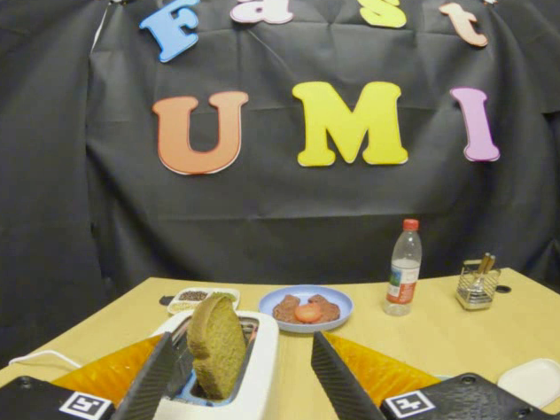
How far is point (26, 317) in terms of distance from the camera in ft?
1.59

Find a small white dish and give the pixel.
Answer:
(203, 297)

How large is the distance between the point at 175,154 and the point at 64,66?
0.56 metres

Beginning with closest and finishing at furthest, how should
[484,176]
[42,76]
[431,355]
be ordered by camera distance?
[431,355] → [42,76] → [484,176]

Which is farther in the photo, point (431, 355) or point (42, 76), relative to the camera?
point (42, 76)

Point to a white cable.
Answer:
(67, 359)

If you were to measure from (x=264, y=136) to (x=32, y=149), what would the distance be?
71.8cm

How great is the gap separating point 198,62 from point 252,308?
91.2 centimetres

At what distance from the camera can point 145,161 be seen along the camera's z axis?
84.5 centimetres

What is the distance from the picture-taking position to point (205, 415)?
127 mm

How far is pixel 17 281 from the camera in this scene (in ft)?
1.60

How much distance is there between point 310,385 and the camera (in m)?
0.34

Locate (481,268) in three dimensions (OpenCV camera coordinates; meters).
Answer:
(0.430, 0.139, 0.476)

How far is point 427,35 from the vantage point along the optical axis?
0.78 meters

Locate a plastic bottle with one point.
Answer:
[405, 268]

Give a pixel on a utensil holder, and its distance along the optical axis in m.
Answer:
[477,283], 0.506 m

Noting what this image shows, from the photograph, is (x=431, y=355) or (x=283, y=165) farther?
(x=283, y=165)

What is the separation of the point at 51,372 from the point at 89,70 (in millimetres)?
1061

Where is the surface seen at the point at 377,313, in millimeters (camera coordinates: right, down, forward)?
(222, 261, 573)

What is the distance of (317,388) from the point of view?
33.2 cm

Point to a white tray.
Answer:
(532, 381)

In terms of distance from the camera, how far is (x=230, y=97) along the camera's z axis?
0.86 metres
